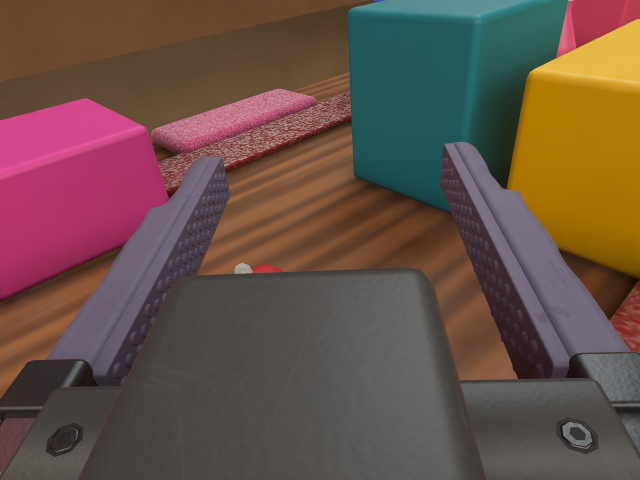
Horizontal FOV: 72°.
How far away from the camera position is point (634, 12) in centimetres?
94.8

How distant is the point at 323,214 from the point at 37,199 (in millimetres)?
285

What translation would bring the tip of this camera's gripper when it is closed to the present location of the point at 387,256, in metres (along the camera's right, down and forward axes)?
(0.062, 0.043, 0.268)

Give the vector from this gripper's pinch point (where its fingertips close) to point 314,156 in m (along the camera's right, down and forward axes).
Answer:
(-0.013, -0.096, 0.479)

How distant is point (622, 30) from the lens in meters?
0.453

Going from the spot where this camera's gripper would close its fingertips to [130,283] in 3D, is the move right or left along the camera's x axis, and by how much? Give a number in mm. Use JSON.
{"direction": "left", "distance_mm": 49}

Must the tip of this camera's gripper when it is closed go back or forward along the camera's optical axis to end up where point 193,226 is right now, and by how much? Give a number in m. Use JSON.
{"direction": "back", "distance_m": 0.035}

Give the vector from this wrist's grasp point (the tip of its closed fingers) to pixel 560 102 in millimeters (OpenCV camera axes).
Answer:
(191, -85, 191)

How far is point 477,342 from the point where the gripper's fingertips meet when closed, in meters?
0.231

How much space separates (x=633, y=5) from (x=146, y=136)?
104.0 cm

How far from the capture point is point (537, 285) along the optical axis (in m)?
0.092

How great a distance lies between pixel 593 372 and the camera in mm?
72

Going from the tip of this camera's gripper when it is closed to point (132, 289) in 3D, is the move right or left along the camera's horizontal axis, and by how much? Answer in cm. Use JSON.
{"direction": "left", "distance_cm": 4.8}

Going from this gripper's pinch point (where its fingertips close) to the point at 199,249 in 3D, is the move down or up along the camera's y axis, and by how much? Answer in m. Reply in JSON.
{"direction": "down", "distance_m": 0.029}

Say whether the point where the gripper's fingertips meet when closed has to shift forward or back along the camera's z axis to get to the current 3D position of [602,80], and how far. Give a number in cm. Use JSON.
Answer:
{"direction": "forward", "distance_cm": 16.5}

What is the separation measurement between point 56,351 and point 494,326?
1.072 ft

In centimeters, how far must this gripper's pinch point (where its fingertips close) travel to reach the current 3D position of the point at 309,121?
58.7

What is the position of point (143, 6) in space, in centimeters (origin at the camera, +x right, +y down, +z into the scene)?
(-56.7, -75.0, 141.2)

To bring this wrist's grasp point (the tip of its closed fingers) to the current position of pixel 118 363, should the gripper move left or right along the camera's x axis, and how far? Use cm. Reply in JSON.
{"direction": "left", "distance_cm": 4.4}

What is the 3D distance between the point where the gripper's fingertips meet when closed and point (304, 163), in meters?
0.470
